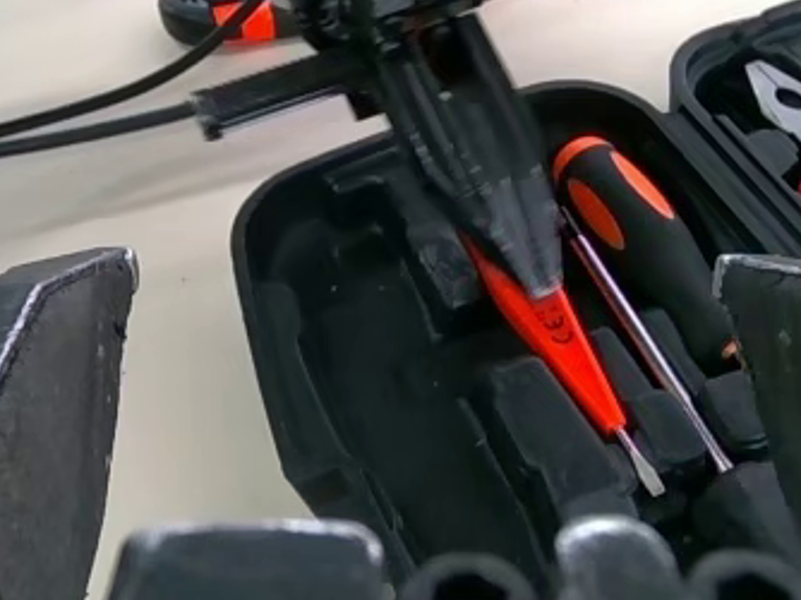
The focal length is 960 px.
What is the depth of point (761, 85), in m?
0.30
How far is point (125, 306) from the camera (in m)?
0.10
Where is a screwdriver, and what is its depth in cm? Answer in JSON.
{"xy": [655, 258], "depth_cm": 26.3}
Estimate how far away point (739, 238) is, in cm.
26.3
